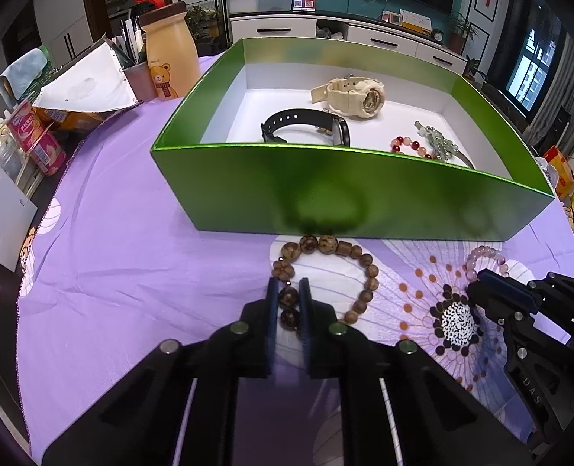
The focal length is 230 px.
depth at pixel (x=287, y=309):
123mm.
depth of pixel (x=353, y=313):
120mm.
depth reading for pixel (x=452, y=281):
130mm.
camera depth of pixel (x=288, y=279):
131mm.
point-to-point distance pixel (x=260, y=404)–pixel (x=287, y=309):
58mm.
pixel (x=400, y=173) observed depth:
89mm.
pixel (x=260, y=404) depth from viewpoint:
97mm.
